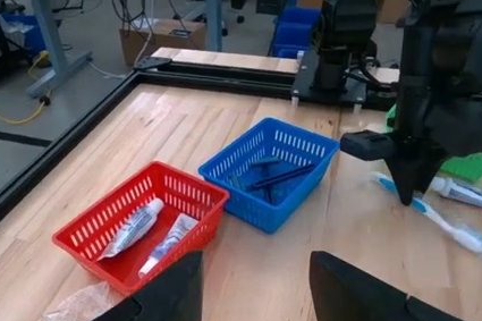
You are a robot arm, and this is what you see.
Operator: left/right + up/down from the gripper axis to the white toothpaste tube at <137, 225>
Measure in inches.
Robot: left 4.2 in / down 4.0 in
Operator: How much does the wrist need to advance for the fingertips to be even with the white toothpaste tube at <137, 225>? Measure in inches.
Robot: about 10.8 in
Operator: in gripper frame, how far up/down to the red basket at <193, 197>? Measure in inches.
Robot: down 3.1 in
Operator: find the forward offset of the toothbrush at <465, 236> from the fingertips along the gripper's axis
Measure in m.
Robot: about 0.278 m
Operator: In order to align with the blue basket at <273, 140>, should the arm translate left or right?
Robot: right
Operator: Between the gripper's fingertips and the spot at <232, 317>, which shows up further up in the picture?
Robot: the gripper's fingertips
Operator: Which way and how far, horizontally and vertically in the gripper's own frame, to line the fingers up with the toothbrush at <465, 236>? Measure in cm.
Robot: right 25.9 cm / down 11.6 cm
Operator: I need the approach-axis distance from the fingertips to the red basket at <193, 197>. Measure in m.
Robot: about 0.302 m
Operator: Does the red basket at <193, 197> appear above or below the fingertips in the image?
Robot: above
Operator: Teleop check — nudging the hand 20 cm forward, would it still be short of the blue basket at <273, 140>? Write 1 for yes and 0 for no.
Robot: 1
